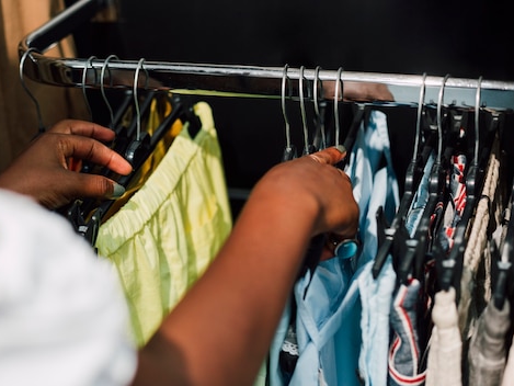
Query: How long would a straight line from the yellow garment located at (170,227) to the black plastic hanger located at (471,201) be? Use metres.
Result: 0.39 metres
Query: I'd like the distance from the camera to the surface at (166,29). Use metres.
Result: 1.92 metres
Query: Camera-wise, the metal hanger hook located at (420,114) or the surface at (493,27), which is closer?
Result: the metal hanger hook located at (420,114)
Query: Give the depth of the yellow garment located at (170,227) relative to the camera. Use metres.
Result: 1.59 metres
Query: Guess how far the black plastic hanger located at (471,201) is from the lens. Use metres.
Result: 1.41 metres
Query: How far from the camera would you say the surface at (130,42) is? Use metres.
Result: 1.95 metres
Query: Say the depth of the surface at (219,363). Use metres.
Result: 1.12 metres
